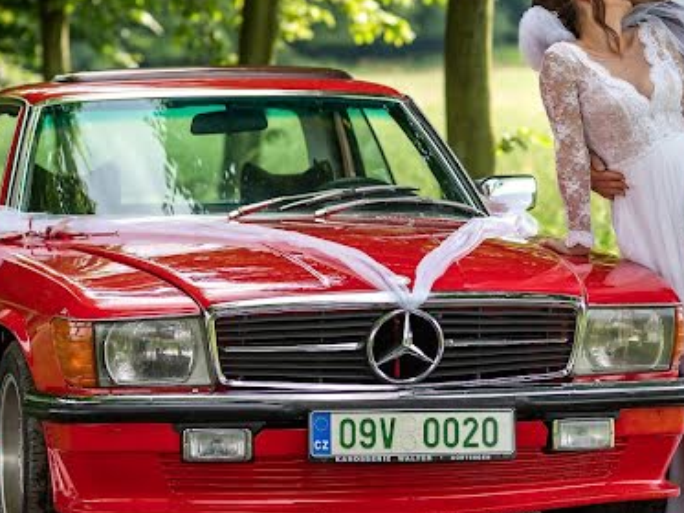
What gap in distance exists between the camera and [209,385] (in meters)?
6.50

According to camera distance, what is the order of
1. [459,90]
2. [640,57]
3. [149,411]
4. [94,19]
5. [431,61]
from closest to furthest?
[149,411]
[640,57]
[459,90]
[94,19]
[431,61]

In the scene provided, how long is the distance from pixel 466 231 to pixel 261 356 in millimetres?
1084

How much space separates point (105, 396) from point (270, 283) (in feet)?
1.97

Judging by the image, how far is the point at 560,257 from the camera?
7290 millimetres

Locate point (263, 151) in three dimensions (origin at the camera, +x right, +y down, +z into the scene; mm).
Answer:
(-281, -377, 7891)

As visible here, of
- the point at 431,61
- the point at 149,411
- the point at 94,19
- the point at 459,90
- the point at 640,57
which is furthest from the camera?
the point at 431,61

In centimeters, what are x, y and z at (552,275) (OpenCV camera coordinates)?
(67, 6, 696)

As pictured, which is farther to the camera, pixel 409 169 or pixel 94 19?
pixel 94 19

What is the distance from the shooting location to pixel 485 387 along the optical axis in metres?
6.70

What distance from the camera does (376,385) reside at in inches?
260

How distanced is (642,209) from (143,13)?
22660 mm

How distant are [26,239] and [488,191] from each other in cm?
171

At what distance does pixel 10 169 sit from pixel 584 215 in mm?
2058

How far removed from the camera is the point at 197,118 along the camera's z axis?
7.99 metres

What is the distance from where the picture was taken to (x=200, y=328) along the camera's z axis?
21.3 ft

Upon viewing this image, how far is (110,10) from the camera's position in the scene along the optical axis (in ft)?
93.7

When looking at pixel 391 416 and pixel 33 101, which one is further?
pixel 33 101

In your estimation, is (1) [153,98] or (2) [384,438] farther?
(1) [153,98]

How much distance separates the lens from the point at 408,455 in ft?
21.5

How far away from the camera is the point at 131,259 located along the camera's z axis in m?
6.86

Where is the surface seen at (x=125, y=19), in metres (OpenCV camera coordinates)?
(-3.26, -3.58, 33.40)

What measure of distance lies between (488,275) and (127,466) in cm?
127
